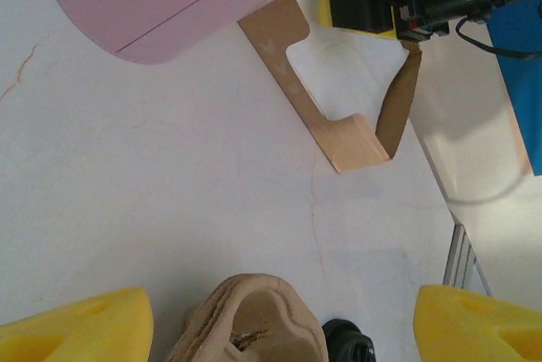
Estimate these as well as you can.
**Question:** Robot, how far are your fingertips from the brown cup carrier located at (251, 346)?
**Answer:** 18.7 centimeters.

